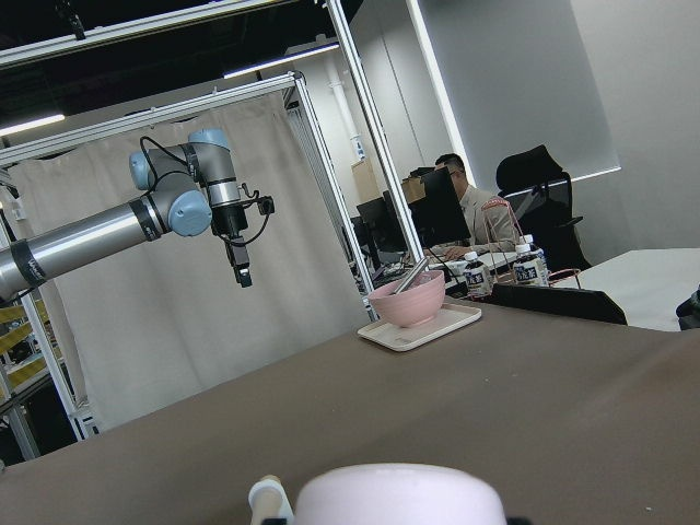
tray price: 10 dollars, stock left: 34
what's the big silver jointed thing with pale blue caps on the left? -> a robot arm
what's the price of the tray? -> 10 dollars
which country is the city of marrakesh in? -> marrakesh is in morocco.
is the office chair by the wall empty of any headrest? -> no, it has one
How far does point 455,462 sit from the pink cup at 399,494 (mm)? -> About 495 mm.
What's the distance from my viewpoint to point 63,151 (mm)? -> About 1866 mm.
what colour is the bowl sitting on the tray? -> the bowl is pink.
